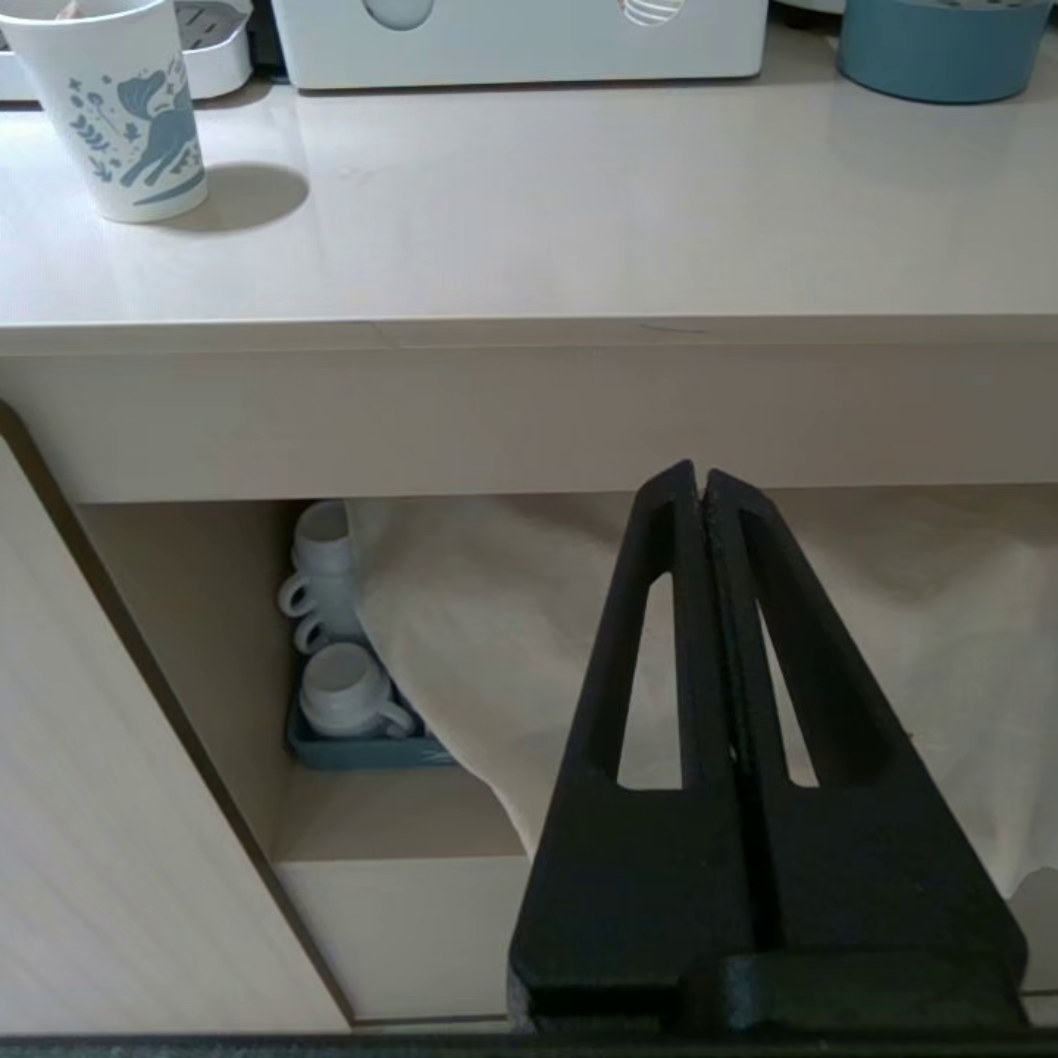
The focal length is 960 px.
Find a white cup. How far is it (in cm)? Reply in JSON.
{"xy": [346, 695], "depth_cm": 75.7}
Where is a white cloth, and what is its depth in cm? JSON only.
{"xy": [1045, 604], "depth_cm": 69.5}
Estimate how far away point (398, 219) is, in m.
0.451
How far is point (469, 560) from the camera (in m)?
0.717
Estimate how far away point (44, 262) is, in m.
0.422
